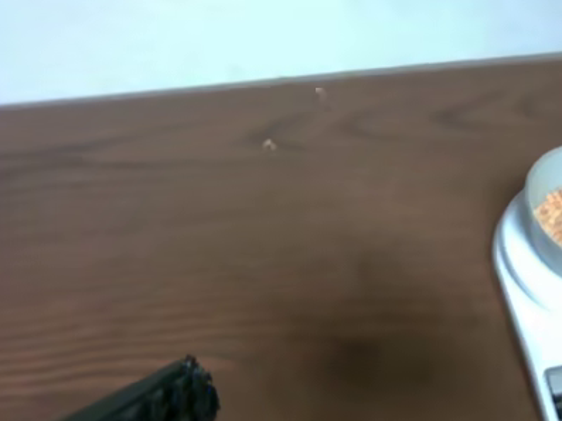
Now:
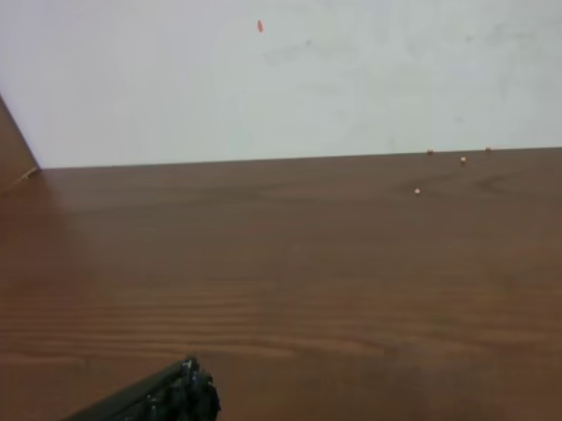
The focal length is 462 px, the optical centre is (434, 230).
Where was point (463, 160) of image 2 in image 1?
[319, 91]
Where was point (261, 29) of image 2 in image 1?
out of view
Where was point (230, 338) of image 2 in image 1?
[73, 370]
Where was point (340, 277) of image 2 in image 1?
[189, 273]
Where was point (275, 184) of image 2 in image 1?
[96, 141]
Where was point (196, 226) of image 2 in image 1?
[1, 215]
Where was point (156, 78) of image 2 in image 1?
out of view
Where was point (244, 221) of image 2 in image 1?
[64, 203]
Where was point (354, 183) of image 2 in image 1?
[194, 134]
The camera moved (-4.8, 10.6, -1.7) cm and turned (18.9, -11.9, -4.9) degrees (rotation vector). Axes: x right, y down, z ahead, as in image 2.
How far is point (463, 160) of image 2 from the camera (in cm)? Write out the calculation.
Match in image 1: (319, 91)
Lens distortion: small
With the camera's turn undone = (319, 91) rotated by (-18.9, 11.9, 4.9) degrees = (426, 245)
Parallax in y = 245 - 160 = 85 px
Pixels from centre = 245 - 230 = 15 px
Depth = (focal length · move down - pixels from centre · move ahead) / parallax = (462 · 10.6 - 15 · (-1.7)) / 85 = (4897.2 - (-25.5)) / 85 = 4922.7 / 85 = 57.9 cm
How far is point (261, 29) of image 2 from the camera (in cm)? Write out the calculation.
Match in image 1: out of view, so can't triangulate
Estimated depth ≈ 53.2 cm
